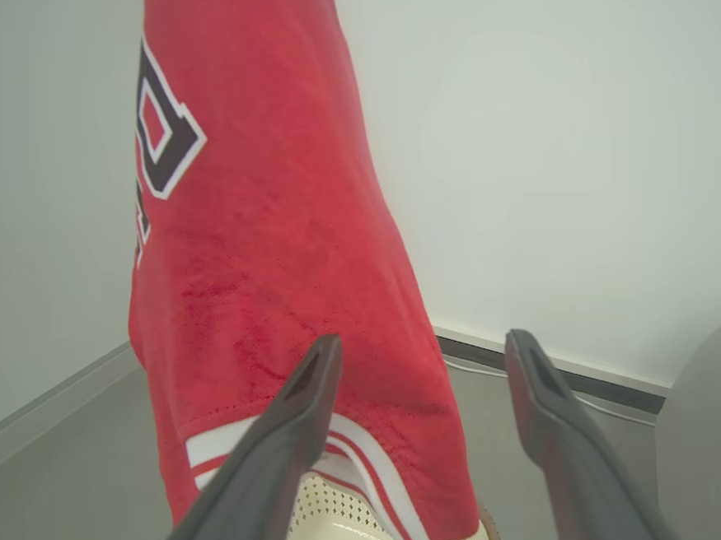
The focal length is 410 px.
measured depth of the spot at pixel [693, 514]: 0.343 m
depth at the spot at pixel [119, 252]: 0.812 m
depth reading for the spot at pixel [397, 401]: 0.126 m
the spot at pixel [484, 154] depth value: 0.643 m
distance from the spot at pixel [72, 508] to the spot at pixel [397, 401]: 0.753 m
